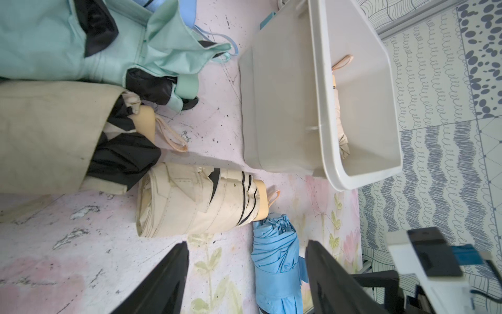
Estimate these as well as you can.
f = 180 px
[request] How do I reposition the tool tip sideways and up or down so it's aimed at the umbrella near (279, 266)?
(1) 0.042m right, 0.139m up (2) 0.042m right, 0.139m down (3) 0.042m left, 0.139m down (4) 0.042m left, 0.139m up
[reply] (2) 0.042m right, 0.139m down
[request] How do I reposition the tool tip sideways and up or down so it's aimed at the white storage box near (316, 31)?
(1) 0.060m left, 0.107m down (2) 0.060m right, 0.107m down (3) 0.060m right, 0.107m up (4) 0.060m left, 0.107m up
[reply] (3) 0.060m right, 0.107m up
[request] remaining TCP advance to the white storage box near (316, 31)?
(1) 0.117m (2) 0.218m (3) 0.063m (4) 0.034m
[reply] (1) 0.117m
